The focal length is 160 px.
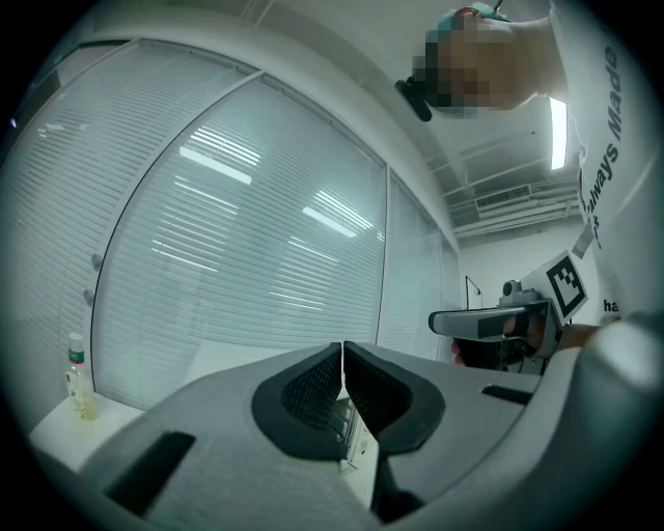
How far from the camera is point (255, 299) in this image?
1.470 feet

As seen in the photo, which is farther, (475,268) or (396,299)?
(475,268)

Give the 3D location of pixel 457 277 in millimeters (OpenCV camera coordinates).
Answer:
(1984, 198, 2180)

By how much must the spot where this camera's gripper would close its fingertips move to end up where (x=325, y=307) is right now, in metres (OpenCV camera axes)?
(-0.047, 0.112, 0.488)

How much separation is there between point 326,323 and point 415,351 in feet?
2.91

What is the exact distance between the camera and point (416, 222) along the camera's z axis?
1.32 m

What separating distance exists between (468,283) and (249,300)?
1971 millimetres

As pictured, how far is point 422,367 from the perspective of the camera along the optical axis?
0.07 m

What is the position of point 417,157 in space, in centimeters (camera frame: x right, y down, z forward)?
(115.6, -152.6, 179.7)

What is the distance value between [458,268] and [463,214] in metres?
1.14

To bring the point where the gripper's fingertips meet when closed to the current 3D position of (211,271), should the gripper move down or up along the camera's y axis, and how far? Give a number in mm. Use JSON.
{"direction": "up", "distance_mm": 37}

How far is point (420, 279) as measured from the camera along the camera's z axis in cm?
119.6

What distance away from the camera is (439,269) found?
157.3 centimetres

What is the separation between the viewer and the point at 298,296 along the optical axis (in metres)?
0.54

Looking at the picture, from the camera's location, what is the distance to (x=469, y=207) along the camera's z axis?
91.09 inches

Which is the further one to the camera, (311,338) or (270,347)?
(311,338)

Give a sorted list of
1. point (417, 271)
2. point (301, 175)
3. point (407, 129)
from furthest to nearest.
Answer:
point (407, 129), point (417, 271), point (301, 175)

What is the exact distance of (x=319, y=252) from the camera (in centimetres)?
61.8

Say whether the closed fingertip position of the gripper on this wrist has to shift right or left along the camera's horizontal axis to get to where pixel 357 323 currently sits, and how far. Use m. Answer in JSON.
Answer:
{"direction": "right", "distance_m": 0.094}

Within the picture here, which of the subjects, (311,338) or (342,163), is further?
(342,163)

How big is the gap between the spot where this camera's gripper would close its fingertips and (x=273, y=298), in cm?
43.0

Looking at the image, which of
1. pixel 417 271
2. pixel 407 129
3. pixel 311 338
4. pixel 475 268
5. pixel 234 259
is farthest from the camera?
pixel 475 268

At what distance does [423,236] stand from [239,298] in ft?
5.02

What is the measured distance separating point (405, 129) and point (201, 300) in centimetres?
273.7

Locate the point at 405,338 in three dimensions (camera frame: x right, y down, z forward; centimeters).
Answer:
(46.6, 49.2, 94.2)

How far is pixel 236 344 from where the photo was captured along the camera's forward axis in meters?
0.39

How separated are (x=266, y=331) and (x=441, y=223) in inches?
93.95
